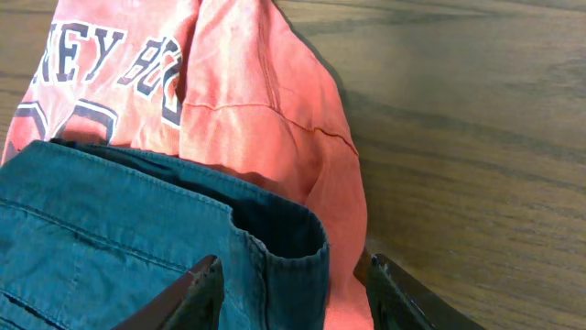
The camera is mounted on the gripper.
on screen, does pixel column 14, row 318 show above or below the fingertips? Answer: below
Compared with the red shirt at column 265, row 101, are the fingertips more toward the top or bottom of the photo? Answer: bottom
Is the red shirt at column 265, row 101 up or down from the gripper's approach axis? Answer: up
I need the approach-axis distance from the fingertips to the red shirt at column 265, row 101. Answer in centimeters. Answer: 7.9cm
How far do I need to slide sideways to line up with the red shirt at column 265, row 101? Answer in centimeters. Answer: left by 1.4cm
